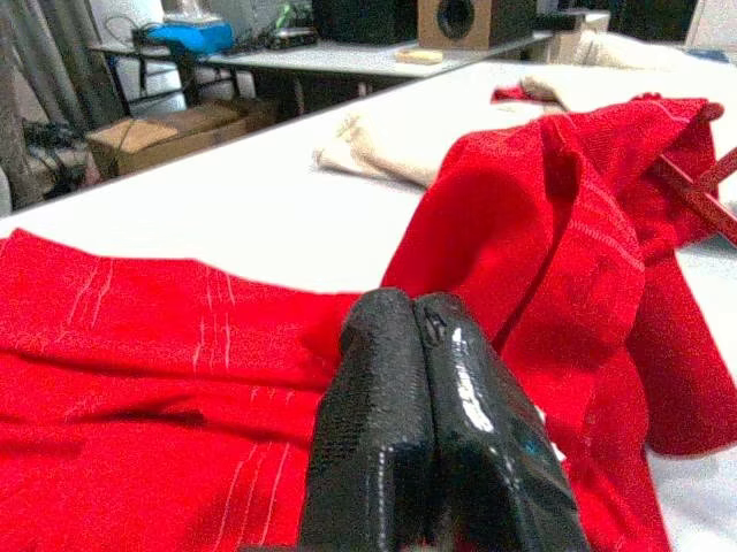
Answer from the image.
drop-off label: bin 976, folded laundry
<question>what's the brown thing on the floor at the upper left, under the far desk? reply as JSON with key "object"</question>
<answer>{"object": "cardboard box"}</answer>
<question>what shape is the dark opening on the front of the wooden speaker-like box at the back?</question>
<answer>It's round.</answer>
<question>Find the distance between the spot at pixel column 542, row 220 and pixel column 433, row 380. I need it in centimeters. No need to be exact. Just the number.</question>
<answer>9</answer>
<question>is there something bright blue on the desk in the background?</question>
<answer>yes, there is</answer>
<question>Depth of the spot at pixel column 542, row 220 from the viewer, in centimeters? No need to be exact. Just the number.</question>
<answer>14</answer>
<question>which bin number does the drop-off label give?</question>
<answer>bin 976</answer>
